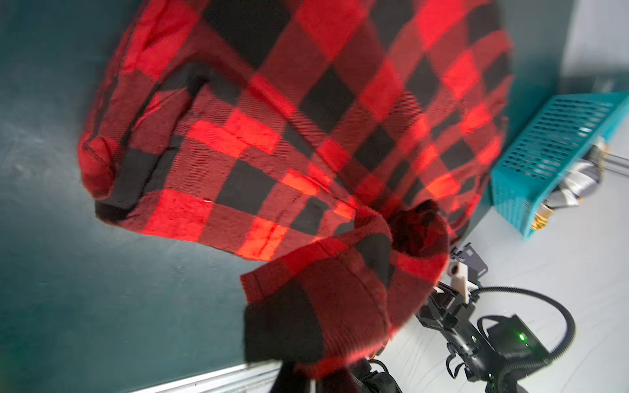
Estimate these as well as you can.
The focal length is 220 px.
Q1. how far away is the point at x=421, y=132 from the camera in this shot
Answer in cm.
A1. 24.9

Q2. So how far away from us is the point at x=188, y=20 in this picture? Answer in cm.
A2. 11.2

Q3. what depth is the point at x=436, y=63 at
Answer in cm.
A3. 21.2

